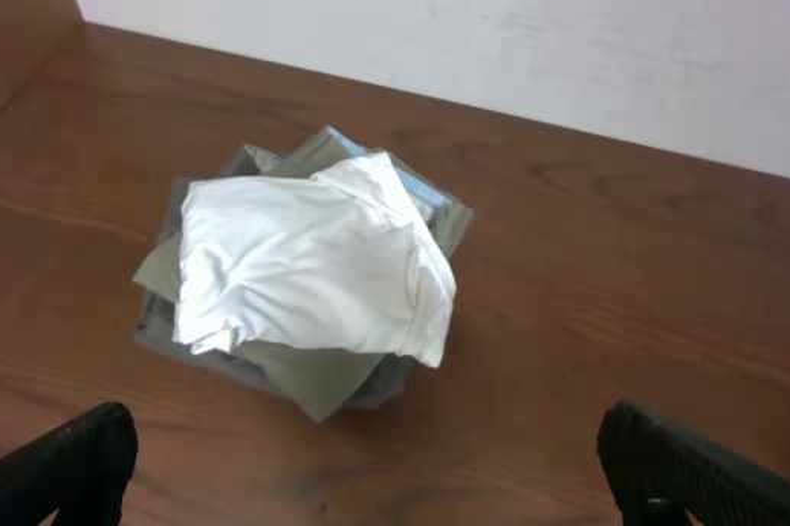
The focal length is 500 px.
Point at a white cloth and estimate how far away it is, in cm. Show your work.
Location: (317, 271)
Opposite edges: (181, 245), (447, 262)
Apparent size = √((447 − 181)² + (262 − 245)²) = 267 px
Real size ≈ 24.7 cm
Depth = focal length × real size / apparent size = 500 × 24.7 / 267 = 46.3 cm
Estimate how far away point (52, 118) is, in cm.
65.8
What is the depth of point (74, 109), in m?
0.673
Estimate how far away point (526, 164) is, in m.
0.707
